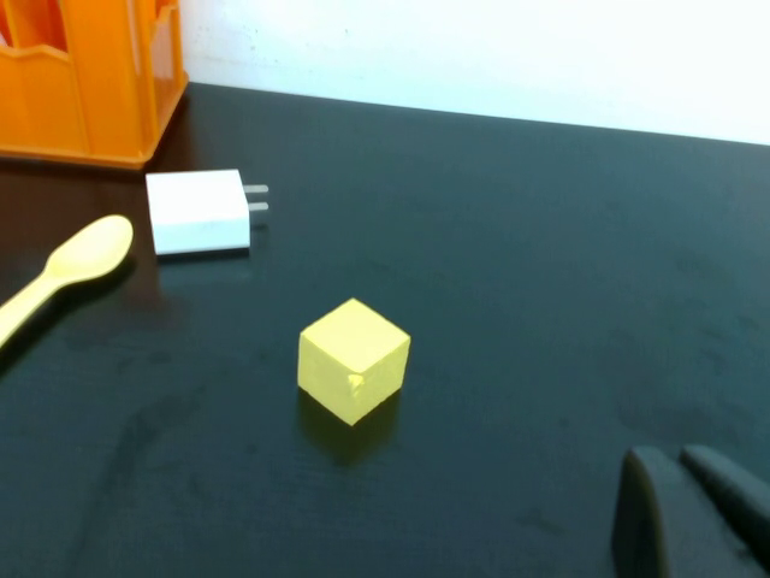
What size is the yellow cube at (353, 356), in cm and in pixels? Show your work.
Actual span ≈ 5.2 cm
Opposite edges: (319, 402), (383, 317)
Apparent span = √((383 - 319)² + (402 - 317)²) = 106 px
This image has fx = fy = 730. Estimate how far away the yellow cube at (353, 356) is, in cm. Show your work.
Distance = focal length · actual span / apparent span = 730 · 5.2 / 106 = 35.8 cm
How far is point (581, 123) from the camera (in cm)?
63.5
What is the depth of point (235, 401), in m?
0.35
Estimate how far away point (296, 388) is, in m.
0.36
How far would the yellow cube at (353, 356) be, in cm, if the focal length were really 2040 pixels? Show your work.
Distance = focal length · actual span / apparent span = 2040 · 5.2 / 106 = 100.1 cm
